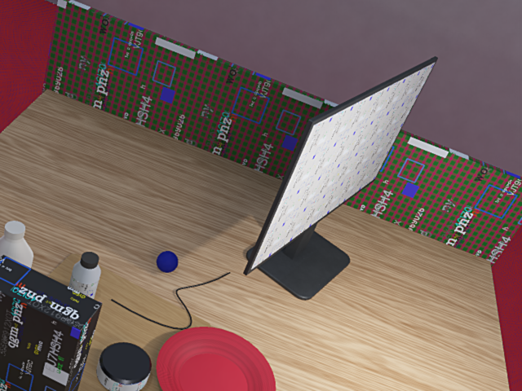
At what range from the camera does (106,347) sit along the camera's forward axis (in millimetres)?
1170

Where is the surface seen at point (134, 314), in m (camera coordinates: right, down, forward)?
(-0.229, 0.214, 1.290)

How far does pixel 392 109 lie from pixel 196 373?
659 millimetres

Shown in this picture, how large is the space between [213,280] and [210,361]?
0.207 meters

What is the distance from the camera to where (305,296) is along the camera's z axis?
146.8 cm

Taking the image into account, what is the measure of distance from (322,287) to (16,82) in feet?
7.942

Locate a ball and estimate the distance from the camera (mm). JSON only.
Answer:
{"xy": [167, 261], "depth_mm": 1376}

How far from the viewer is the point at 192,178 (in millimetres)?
1683

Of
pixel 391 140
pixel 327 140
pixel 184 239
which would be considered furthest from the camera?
pixel 391 140

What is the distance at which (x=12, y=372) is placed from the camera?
1.045 metres

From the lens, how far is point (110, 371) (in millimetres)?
1132

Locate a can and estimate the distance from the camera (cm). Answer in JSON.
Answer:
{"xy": [123, 367], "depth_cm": 114.5}

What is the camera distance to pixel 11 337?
1007 millimetres

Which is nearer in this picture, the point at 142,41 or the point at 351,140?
the point at 351,140

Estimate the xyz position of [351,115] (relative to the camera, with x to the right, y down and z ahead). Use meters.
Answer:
(0.160, -0.141, 1.256)

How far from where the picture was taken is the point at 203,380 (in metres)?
1.218

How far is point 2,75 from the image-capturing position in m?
3.427

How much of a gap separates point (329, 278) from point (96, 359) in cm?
55.9

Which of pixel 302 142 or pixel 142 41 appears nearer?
pixel 302 142
